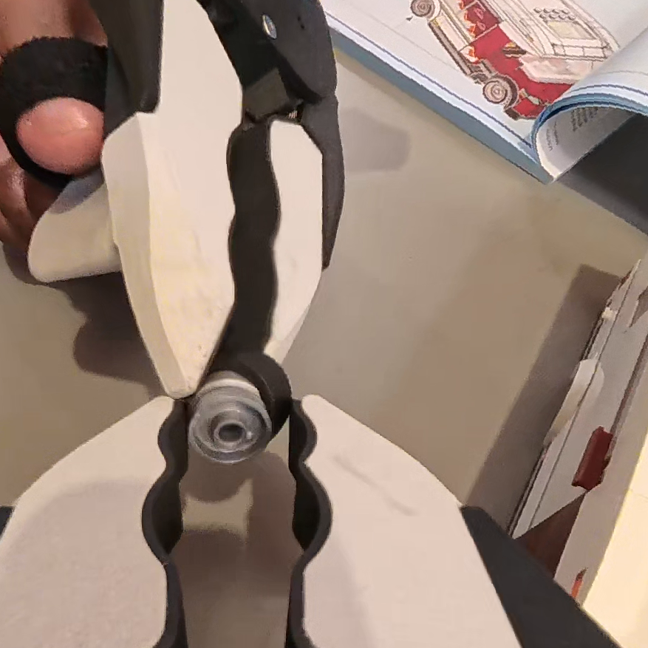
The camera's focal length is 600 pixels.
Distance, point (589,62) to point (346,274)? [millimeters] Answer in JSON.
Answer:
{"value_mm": 160}
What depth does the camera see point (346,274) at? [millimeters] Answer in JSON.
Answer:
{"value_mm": 250}
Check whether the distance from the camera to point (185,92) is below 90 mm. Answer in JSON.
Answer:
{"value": false}
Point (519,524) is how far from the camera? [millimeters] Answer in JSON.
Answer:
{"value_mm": 185}
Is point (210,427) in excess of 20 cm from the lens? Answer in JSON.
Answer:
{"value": false}
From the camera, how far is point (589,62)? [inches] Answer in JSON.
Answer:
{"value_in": 13}
